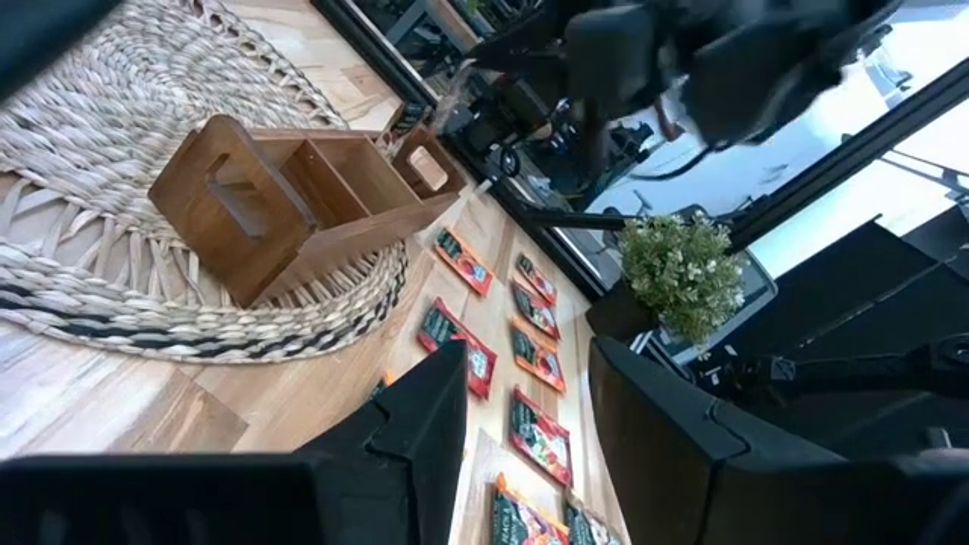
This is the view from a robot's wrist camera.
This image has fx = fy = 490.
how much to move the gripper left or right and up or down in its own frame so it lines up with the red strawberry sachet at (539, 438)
right: 1.3 in, down: 8.2 in
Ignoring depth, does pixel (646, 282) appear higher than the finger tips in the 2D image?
yes
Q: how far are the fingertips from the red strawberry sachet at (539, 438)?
12.6 in
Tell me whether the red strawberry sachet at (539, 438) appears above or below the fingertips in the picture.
below
